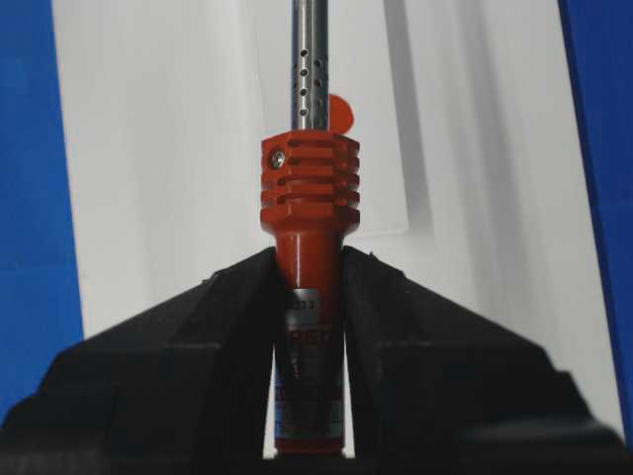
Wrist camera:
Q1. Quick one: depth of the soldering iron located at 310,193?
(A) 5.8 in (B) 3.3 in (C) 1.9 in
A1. A

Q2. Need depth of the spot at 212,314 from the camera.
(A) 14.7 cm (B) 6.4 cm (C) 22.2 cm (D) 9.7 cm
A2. D

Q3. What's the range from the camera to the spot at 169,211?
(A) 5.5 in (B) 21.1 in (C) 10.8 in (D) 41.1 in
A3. C

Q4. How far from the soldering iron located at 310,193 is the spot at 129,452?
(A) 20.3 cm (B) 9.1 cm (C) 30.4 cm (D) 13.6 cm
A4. B

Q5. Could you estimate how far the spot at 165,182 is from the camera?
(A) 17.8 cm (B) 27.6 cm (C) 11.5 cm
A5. B

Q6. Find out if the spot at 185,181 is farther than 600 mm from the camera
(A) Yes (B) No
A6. B

